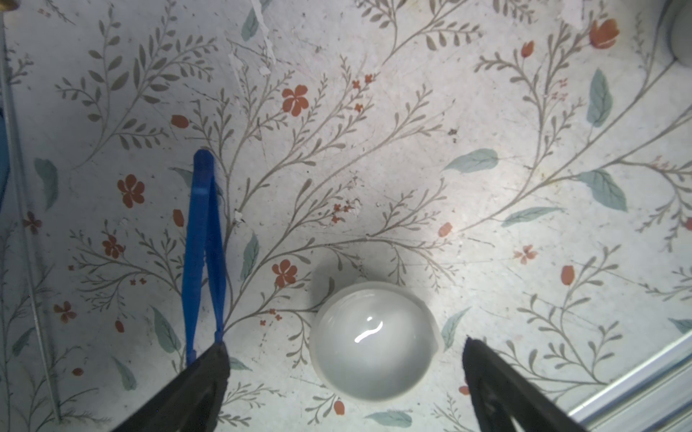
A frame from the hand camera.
Tell me whether the jaws would still fall short of the small white dish at [374, 342] once pushed 2cm along their axis. Write 1 for yes and 0 for no.
Answer: 1
Is the gripper's aim off the small white dish at [374, 342] by no more than 2.6cm? Write 1 for yes and 0 for no.
Answer: 0
